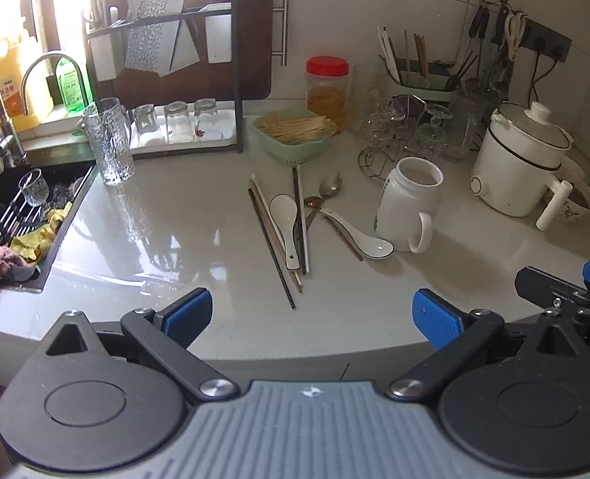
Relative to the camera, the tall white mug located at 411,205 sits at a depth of 41.5 cm.
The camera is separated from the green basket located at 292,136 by 59.0 cm.
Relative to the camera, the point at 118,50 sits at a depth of 45.4 cm.
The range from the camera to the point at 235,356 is 36.7 cm.
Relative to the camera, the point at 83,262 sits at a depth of 44.2 cm.
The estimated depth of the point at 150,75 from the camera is 57.2 cm.
